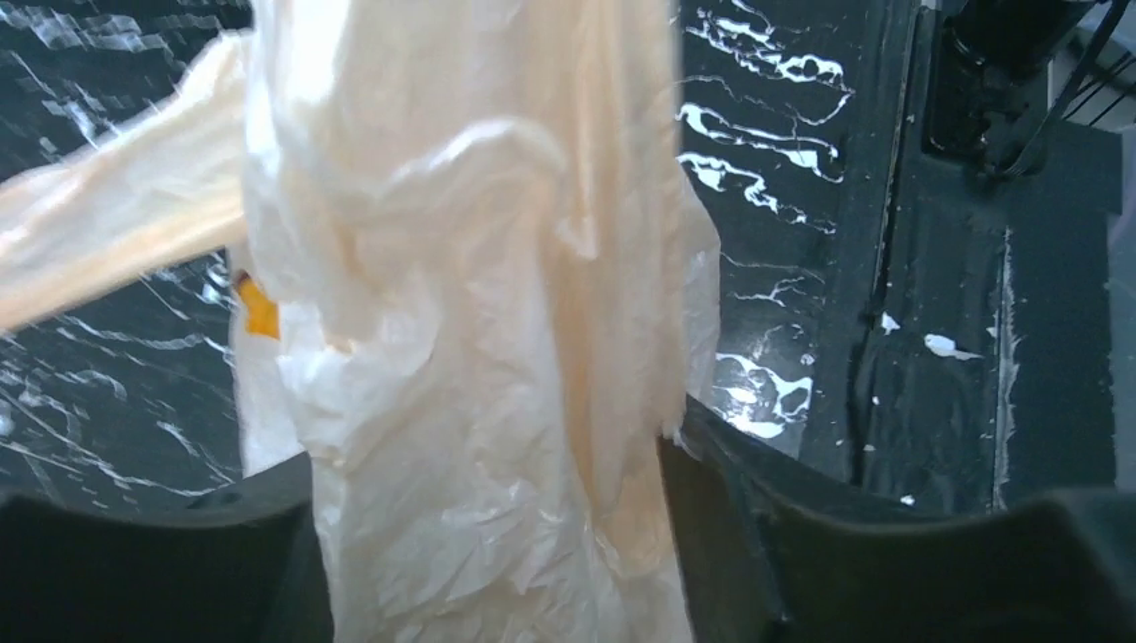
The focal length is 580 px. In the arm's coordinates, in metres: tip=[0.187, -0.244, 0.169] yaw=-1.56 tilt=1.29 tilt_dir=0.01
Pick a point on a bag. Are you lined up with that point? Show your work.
Bag: at (474, 268)
Going straight down, the gripper lands at: (548, 395)
Error right in the image ≈ -0.012 m
Error up in the image ≈ 0.006 m
Image right, in the arm's axes = (cos(yaw), sin(yaw)) = (cos(-1.56), sin(-1.56)) = (0.011, -1.000)
Image up, in the arm's axes = (-sin(yaw), cos(yaw)) = (1.000, 0.011)
Move = error right × image right + error up × image up = -0.012 × (0.011, -1.000) + 0.006 × (1.000, 0.011) = (0.006, 0.012) m
Target = tip + move = (0.187, -0.244) + (0.006, 0.012) = (0.193, -0.232) m
Distance to move = √(0.006² + 0.012²) = 0.013 m
Lined up (within 0.02 m)? 0.013 < 0.02, so yes
